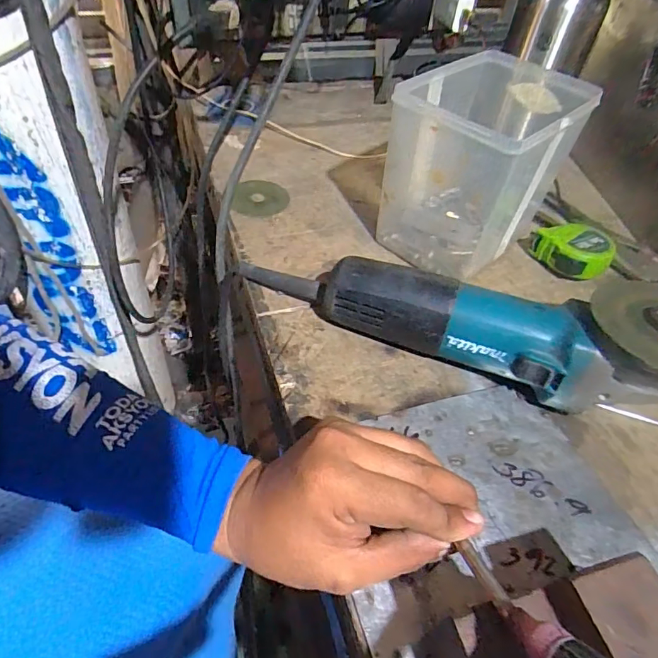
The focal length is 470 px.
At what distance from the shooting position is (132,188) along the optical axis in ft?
3.36

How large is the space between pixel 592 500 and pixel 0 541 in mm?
453

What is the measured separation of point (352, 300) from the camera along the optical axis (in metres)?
0.37

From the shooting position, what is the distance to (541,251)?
19.01 inches

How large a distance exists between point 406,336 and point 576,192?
1.382 ft

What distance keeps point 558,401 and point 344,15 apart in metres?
0.56

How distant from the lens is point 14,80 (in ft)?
1.88

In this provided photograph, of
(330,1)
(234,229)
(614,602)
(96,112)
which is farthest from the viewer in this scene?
(96,112)

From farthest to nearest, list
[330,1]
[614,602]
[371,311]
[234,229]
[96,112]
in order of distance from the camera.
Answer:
[96,112] > [330,1] > [234,229] > [371,311] > [614,602]

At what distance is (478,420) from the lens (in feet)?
1.17

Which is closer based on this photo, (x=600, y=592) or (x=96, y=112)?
(x=600, y=592)

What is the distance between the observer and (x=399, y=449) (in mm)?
266

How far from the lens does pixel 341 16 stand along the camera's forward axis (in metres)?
0.61

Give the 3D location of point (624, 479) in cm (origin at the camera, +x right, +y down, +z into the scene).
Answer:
(21.2, 10.8, 33.3)

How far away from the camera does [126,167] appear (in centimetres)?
96.7

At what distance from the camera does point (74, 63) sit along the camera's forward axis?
630 mm

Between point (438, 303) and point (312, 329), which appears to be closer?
point (438, 303)

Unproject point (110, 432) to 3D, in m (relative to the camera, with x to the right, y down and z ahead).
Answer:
(-0.133, 0.063, 0.284)

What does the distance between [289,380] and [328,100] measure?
0.53 metres

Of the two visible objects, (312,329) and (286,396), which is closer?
(286,396)

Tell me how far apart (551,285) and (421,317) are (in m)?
0.19

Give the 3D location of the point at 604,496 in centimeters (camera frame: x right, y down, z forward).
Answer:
(19.0, 11.6, 32.1)

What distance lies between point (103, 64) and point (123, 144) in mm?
370
